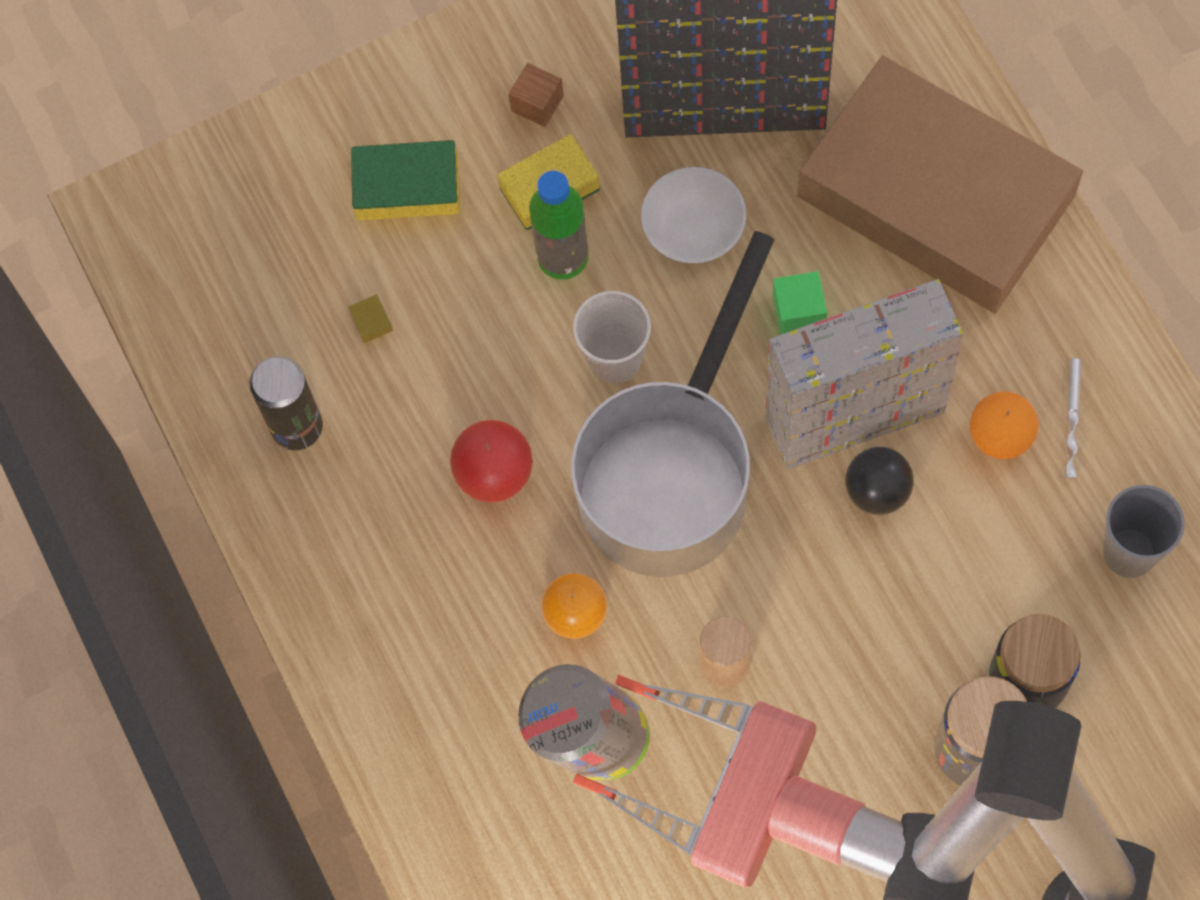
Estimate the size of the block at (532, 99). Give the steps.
Real size ≈ 5.3 cm
Edges: (524, 117), (547, 72)
Size in the image = √((547 − 524)² + (117 − 72)²) = 51 px
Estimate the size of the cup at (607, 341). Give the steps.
Real size ≈ 8.6 cm
Edges: (597, 376), (622, 292)
Size in the image = √((622 − 597)² + (376 − 292)²) = 88 px
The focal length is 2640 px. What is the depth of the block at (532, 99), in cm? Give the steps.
Depth = focal length × real size ÷ size in the image = 2640 × 5.3 ÷ 51 = 274.4 cm
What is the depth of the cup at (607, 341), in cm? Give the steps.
Depth = focal length × real size ÷ size in the image = 2640 × 8.6 ÷ 88 = 258.0 cm
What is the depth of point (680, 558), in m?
2.515
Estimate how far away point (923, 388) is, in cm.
251.9
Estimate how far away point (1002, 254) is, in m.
2.601
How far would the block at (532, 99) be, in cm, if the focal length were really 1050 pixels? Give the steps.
Depth = focal length × real size ÷ size in the image = 1050 × 5.3 ÷ 51 = 109.1 cm
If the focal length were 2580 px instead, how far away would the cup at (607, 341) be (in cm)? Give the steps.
Depth = focal length × real size ÷ size in the image = 2580 × 8.6 ÷ 88 = 252.1 cm
